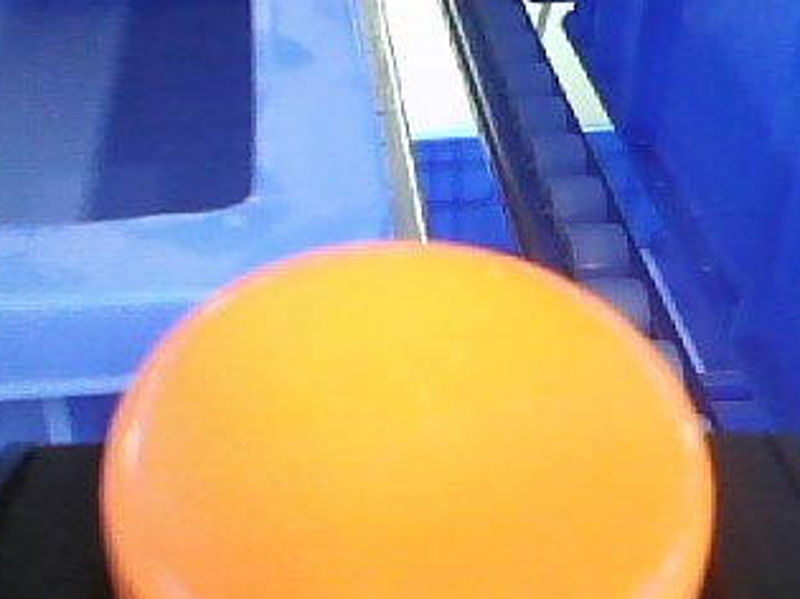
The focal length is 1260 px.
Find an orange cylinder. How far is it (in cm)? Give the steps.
Position in the image: (410, 463)
Opposite edges: (102, 534), (712, 534)
Span in the image = 712 - 102 = 610 px
Real span ~ 4.2 cm
Distance from the camera = focal length * real span / span in the image = 1260 * 4.2 / 610 = 8.7 cm
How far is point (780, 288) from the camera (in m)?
0.356
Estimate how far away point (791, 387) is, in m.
0.352
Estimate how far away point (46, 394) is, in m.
0.149
